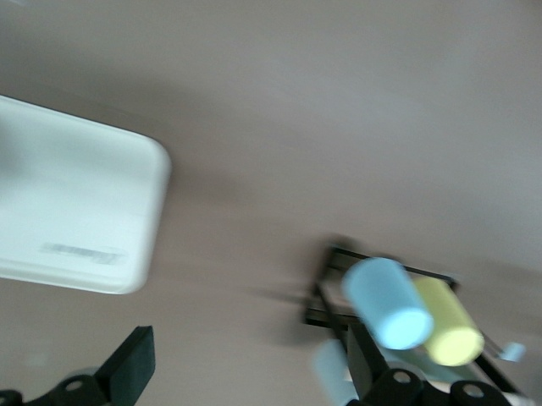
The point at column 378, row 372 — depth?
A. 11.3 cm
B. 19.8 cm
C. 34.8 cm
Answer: A. 11.3 cm
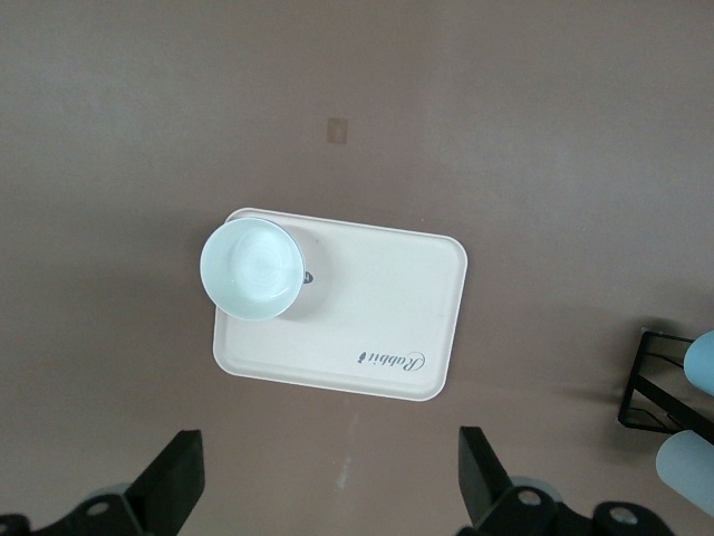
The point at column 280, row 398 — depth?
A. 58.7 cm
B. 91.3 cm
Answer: A. 58.7 cm
